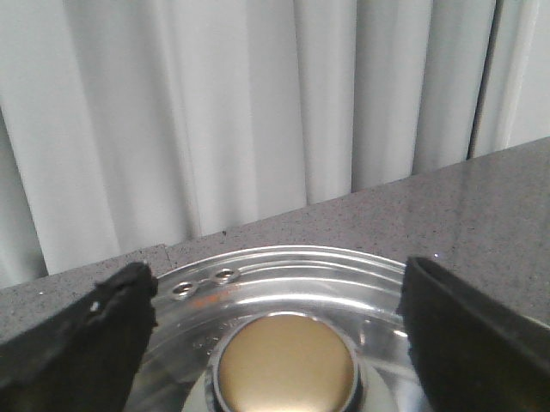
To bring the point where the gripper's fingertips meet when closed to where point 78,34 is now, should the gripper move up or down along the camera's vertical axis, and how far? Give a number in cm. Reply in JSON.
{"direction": "up", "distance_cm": 17.1}

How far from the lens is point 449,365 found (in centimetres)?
8.8

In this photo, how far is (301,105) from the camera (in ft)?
1.779

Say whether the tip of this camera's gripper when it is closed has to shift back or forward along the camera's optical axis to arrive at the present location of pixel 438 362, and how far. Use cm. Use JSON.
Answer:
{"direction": "back", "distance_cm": 2.4}

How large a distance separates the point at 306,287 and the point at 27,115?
32.4 centimetres

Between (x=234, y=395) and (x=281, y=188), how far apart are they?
44.8 centimetres

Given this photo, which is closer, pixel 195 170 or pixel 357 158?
pixel 195 170

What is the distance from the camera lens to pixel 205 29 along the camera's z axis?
432 millimetres

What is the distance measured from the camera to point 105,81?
0.416 m

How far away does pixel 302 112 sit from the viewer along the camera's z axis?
54.7 cm

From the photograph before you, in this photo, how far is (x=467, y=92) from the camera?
2.073 ft

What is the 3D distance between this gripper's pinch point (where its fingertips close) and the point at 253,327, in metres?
0.015

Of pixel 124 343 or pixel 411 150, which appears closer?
pixel 124 343

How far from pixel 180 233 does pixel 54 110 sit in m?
0.204

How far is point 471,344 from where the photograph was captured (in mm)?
79

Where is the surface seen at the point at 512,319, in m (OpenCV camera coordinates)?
(0.044, 0.024, 0.079)

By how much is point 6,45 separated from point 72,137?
96 millimetres

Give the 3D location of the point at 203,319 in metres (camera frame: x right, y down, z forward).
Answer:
(-0.041, 0.074, 0.239)

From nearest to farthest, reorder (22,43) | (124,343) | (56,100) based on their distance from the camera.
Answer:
(124,343), (22,43), (56,100)

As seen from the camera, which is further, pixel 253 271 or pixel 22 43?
pixel 22 43

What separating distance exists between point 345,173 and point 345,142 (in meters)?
0.048

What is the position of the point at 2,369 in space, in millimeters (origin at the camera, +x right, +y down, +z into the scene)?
(-40, 27, 63)

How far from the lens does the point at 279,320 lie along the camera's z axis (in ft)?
0.421

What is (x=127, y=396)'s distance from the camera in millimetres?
98

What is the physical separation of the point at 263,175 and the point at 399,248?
0.602 ft

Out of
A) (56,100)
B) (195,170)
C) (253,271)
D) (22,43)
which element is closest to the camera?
(253,271)

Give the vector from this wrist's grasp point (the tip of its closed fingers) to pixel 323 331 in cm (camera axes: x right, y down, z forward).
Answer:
(1.4, 0.9, 0.8)
